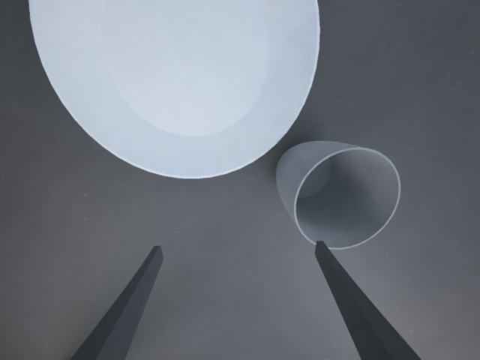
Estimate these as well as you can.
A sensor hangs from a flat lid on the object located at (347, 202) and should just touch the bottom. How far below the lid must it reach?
~9.6 cm
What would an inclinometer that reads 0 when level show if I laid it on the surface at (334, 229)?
~88°
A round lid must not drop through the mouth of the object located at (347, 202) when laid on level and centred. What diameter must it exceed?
~9.2 cm
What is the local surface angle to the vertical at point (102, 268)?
~90°
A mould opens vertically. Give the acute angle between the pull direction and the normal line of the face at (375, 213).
~89°
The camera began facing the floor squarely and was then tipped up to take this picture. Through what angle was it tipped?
~19°
